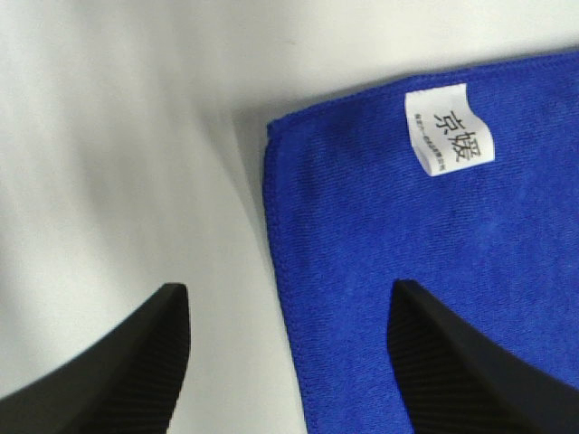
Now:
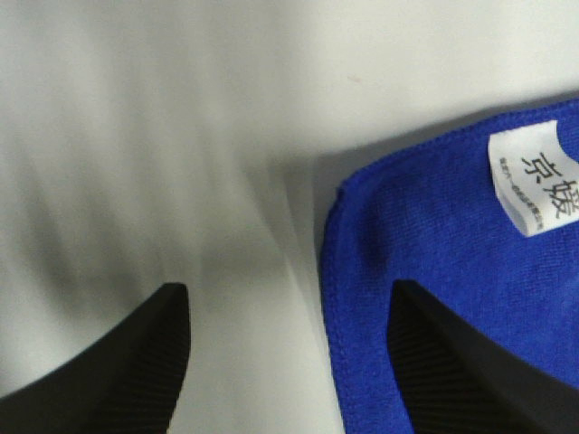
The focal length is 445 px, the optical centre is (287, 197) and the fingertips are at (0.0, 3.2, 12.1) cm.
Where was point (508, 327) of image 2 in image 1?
[432, 264]
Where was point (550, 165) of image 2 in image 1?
[457, 121]
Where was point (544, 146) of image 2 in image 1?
[454, 106]
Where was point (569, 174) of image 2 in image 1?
[472, 127]
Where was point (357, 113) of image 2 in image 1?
[293, 70]
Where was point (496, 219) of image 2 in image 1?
[416, 168]
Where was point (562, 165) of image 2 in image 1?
[467, 120]
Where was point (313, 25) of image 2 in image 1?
out of view
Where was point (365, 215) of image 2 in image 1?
[301, 158]
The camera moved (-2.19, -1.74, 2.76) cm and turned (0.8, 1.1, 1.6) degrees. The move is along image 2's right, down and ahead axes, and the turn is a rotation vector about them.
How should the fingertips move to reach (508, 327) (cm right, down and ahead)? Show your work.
Match in image 1: (432, 264)
Lens distortion: small
Corrected for the turn = (432, 264) rotated by (-0.8, -1.1, -1.6) degrees = (425, 266)
Parallax in x = 425 - 508 = -83 px
Pixels from centre = 425 - 287 = 138 px
Depth = (focal length * move right - pixels from centre * move ahead) / parallax = (445 * (-2.19) - 138 * 2.76) / (-83) = (-974.55 - 380.88) / (-83) = -1355.43 / (-83) = 16.3 cm
Right of the camera = (x - centre x) * depth / focal length = (508 - 287) * 16.3 / 445 = 8.1 cm
Down from the camera = (y - centre y) * depth / focal length = (327 - 197) * 16.3 / 445 = 4.8 cm
From the fingertips = (right, down, depth) - fingertips = (8.1, 4.8, 16.3) - (0.0, 3.2, 12.1) = (8.1, 1.6, 4.2) cm
Between the fingers? no
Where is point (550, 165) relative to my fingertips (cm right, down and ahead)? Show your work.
Match in image 1: (457, 121)
Lens distortion: small
Corrected for the turn = (457, 121) rotated by (-0.8, -1.1, -1.6) degrees = (445, 123)
Parallax in x = 445 - 550 = -105 px
Pixels from centre = 445 - 287 = 158 px
Depth = (focal length * move right - pixels from centre * move ahead) / parallax = (445 * (-2.19) - 158 * 2.76) / (-105) = (-974.55 - 436.08) / (-105) = -1410.63 / (-105) = 13.4 cm
Right of the camera = (x - centre x) * depth / focal length = (550 - 287) * 13.4 / 445 = 7.9 cm
Down from the camera = (y - centre y) * depth / focal length = (165 - 197) * 13.4 / 445 = -1.0 cm
From the fingertips = (right, down, depth) - fingertips = (7.9, -1.0, 13.4) - (0.0, 3.2, 12.1) = (7.9, -4.2, 1.3) cm
Between the fingers? no
